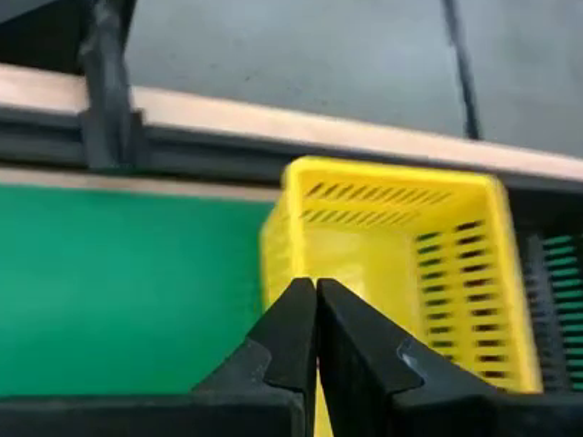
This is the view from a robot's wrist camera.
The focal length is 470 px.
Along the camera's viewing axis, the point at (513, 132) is 176 centimetres out.
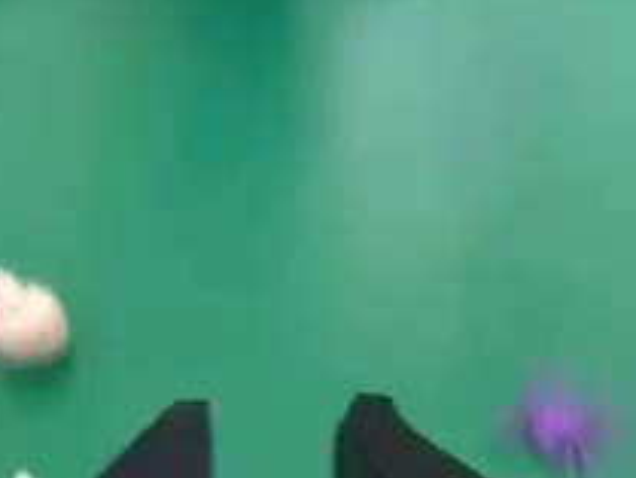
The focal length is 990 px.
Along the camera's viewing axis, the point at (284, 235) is 32 centimetres out.
